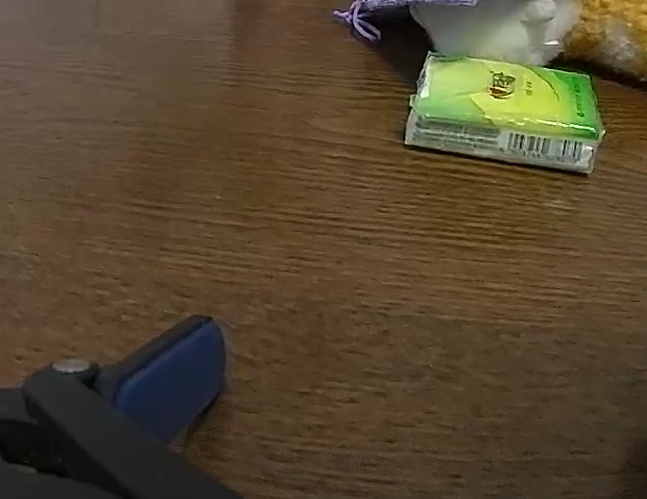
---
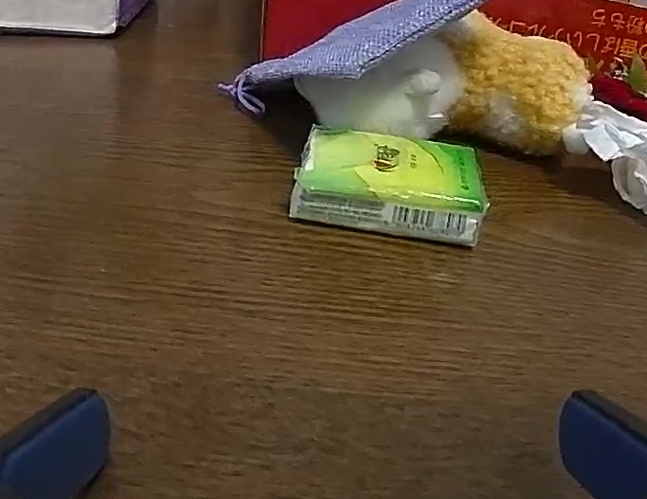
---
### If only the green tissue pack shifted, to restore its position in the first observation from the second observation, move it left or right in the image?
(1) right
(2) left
(1)

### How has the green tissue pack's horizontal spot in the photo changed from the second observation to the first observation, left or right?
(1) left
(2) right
(2)

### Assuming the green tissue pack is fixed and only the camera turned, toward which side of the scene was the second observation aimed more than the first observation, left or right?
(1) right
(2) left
(1)

